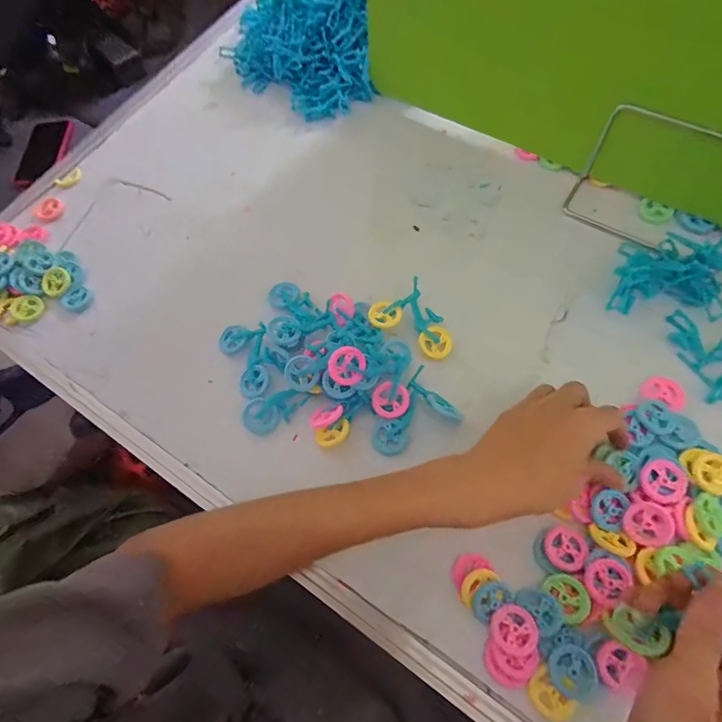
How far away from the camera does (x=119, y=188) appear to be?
485 mm

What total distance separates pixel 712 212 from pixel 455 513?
38.3cm

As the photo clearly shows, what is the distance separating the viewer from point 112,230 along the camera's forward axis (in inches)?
18.68

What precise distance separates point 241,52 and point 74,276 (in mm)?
353

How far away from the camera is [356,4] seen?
1.674 feet

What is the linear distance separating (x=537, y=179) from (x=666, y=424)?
27.5 centimetres

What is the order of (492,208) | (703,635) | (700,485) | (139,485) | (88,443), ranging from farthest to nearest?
(139,485) → (88,443) → (492,208) → (700,485) → (703,635)

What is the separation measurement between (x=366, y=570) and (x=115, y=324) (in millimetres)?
359

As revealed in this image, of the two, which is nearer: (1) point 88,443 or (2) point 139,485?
(1) point 88,443

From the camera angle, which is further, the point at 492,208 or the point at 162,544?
the point at 492,208

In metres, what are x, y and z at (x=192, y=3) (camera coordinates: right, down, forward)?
(-0.395, -0.837, 1.030)

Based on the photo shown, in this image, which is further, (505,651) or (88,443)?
(88,443)

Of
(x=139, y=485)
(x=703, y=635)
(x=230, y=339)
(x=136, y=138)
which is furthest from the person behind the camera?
(x=139, y=485)

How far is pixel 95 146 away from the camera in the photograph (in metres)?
0.524

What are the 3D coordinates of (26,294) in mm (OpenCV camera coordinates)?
(-341, -66, 438)

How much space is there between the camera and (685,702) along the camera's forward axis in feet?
0.702

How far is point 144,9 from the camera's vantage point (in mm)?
957

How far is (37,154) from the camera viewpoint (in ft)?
2.792

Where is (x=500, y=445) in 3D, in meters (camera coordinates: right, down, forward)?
(0.094, 0.058, 0.296)

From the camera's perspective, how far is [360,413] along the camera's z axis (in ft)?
1.183

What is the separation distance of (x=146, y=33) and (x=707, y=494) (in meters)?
1.305

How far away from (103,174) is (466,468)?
0.512 metres

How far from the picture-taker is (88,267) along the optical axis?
450mm
